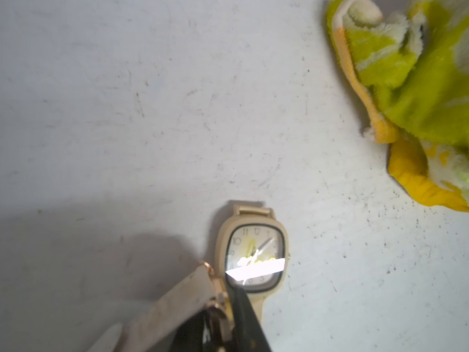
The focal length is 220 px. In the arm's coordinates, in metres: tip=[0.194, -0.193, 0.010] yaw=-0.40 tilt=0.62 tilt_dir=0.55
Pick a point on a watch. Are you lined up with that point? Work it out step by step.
Watch: at (253, 258)
Where the gripper would land if it went straight down: (213, 294)
Offset right in the picture ≈ 0.015 m
Offset up in the picture ≈ 0.016 m
Picture right, in the arm's axes = (cos(yaw), sin(yaw)) = (cos(-0.40), sin(-0.40)) = (0.921, -0.389)
Picture up, in the arm's axes = (-sin(yaw), cos(yaw)) = (0.389, 0.921)
Move = offset right × picture right + offset up × picture up = 0.015 × (0.921, -0.389) + 0.016 × (0.389, 0.921) = (0.020, 0.009) m
Target = tip + move = (0.194, -0.193) + (0.020, 0.009) = (0.214, -0.184) m
Length of the move = √(0.020² + 0.009²) = 0.022 m
Lined up (within 0.02 m)? 0.022 ≥ 0.02, so no
